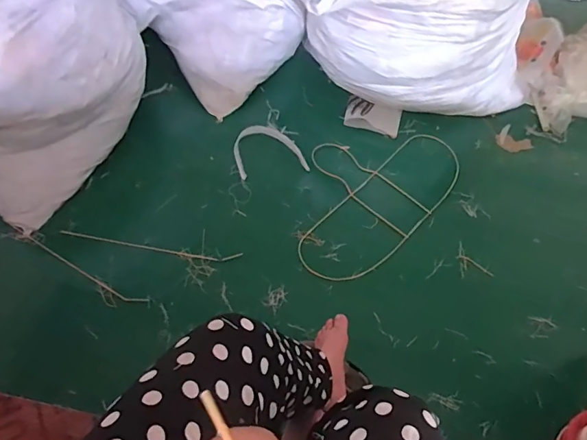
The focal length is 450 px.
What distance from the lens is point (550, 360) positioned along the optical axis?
1295 millimetres

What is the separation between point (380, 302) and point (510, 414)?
0.442 m

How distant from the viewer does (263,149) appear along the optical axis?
1.670 m

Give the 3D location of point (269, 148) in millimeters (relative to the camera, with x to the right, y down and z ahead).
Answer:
(-90, -266, 1674)

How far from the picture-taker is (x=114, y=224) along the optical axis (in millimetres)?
1572

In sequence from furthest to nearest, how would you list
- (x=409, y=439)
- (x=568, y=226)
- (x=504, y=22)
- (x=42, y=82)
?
(x=568, y=226), (x=504, y=22), (x=42, y=82), (x=409, y=439)

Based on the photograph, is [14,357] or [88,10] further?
[14,357]

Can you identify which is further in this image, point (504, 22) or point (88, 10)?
point (504, 22)

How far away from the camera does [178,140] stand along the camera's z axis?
1688mm

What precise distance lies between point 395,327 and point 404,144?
2.381ft

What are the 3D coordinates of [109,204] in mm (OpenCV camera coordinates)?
(-649, -54, 1589)

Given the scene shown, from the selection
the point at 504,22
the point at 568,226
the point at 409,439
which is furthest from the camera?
the point at 568,226

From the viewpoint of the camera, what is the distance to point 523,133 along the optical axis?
1.760 metres

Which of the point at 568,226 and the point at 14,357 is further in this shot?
the point at 568,226

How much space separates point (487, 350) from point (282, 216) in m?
0.739

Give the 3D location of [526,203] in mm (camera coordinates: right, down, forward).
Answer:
(832, -60, 1605)

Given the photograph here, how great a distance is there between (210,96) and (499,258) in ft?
3.966

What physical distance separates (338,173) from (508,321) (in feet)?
2.371

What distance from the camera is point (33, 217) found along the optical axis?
150.1cm

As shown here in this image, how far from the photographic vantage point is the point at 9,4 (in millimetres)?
1082

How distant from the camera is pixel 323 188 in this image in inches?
62.30

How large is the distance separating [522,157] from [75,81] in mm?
1558

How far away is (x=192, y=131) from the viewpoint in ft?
5.660
